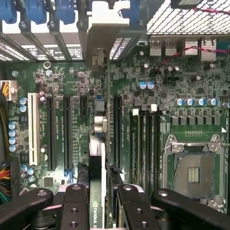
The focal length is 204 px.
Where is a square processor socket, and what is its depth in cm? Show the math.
Position in the image: (192, 168)
Endpoints: (163, 166), (223, 166)
Span in pixels = 223 - 163 = 60 px
Physical span ≈ 7.7 cm
Distance from the camera = focal length × physical span / span in pixels = 204 × 7.7 / 60 = 26.2 cm
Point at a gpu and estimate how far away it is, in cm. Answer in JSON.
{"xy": [98, 155], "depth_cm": 13.1}
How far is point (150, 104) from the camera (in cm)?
23.7
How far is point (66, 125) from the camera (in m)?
0.248
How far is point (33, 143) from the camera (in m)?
0.243
